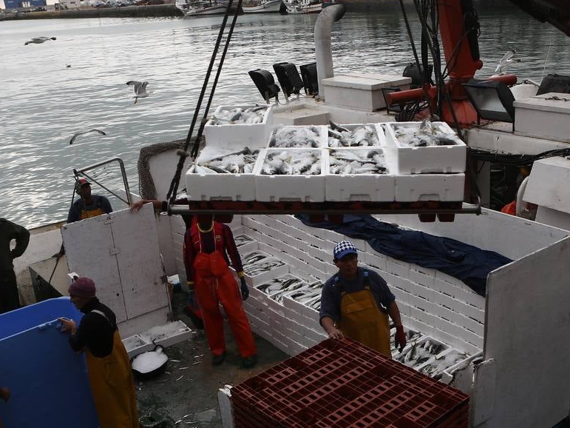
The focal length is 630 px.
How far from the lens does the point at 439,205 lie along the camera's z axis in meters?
3.43

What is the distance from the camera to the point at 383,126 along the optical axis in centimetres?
430

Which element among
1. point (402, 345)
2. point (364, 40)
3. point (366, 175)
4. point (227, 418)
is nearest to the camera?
point (366, 175)

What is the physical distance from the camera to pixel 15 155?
2478 centimetres

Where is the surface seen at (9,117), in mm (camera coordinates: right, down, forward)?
(-12664, -4449, 31127)

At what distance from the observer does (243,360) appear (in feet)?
22.8

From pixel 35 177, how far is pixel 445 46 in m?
17.2

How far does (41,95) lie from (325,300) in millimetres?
34738

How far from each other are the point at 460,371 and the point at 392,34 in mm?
44446

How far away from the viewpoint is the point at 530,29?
143ft

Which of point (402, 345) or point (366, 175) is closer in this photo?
point (366, 175)

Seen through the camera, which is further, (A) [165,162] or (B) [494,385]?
(A) [165,162]

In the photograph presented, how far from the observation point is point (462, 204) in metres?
3.47

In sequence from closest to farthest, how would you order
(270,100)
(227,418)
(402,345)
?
(227,418) → (402,345) → (270,100)

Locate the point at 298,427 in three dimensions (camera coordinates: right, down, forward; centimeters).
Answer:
(8, 121, 356)

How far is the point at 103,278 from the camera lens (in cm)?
726

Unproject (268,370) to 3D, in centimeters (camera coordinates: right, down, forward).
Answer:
(-10, 103, 420)

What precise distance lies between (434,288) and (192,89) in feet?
95.1

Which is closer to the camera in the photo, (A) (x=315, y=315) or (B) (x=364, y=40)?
(A) (x=315, y=315)

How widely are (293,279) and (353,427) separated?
4.56m

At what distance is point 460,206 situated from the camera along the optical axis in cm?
346

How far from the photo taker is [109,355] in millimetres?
5075

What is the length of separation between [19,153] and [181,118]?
250 inches
